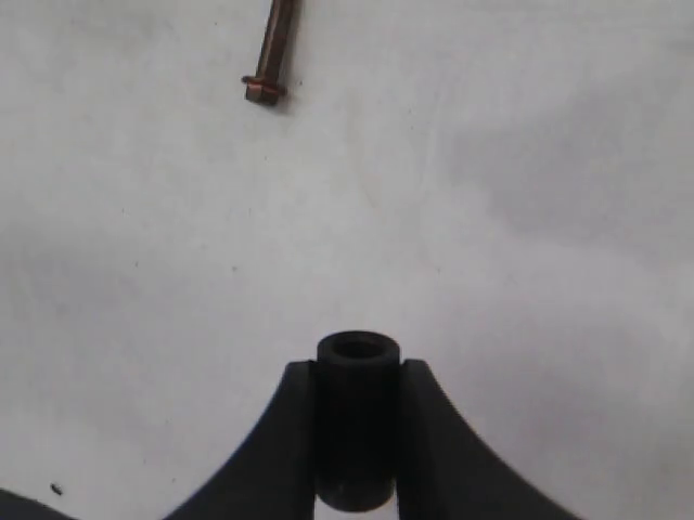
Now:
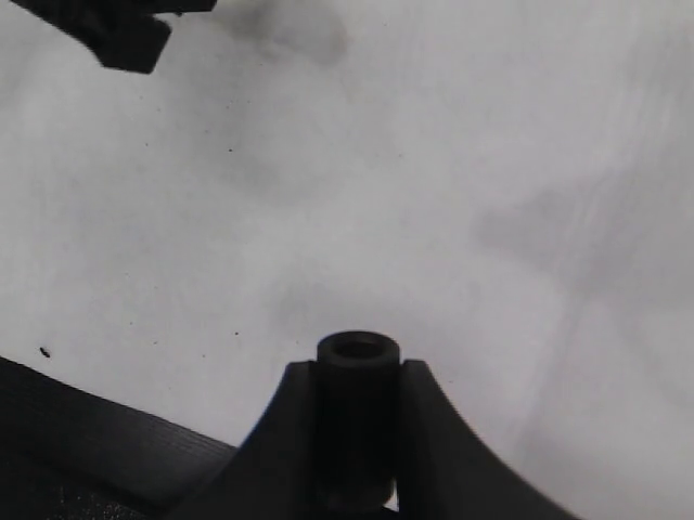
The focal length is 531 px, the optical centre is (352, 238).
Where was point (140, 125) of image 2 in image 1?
[126, 242]
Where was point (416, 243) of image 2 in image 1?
[468, 375]
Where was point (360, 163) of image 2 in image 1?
[393, 281]
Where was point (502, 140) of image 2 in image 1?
[571, 250]
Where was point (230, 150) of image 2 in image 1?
[234, 269]
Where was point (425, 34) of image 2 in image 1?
[465, 118]
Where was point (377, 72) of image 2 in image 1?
[407, 169]
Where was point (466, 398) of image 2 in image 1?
out of view
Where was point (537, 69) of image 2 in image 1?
[614, 159]
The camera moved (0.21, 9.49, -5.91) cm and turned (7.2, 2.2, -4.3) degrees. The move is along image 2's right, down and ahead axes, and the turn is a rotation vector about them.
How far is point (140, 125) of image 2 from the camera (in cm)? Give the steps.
Same point in image 1: (126, 242)
Lens distortion: small
Without the rotation = (126, 242) rotated by (-7.2, -2.2, 4.3) degrees = (98, 292)
Shift in y = 292 - 125 = 167 px
Pixels from centre = 292 - 238 = 54 px
Depth = (focal length × move down - pixels from centre × move ahead) / shift = (531 × 9.49 - 54 × (-5.91)) / 167 = (5039.19 - (-319.14)) / 167 = 5358.33 / 167 = 32.1 cm
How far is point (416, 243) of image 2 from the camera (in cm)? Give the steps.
Same point in image 1: (468, 375)
Lens distortion: small
Without the rotation = (468, 375) rotated by (-7.2, -2.2, 4.3) degrees = (438, 456)
Shift in y = 456 - 243 = 213 px
Pixels from centre = 456 - 238 = 218 px
Depth = (focal length × move down - pixels from centre × move ahead) / shift = (531 × 9.49 - 218 × (-5.91)) / 213 = (5039.19 - (-1288.38)) / 213 = 6327.57 / 213 = 29.7 cm
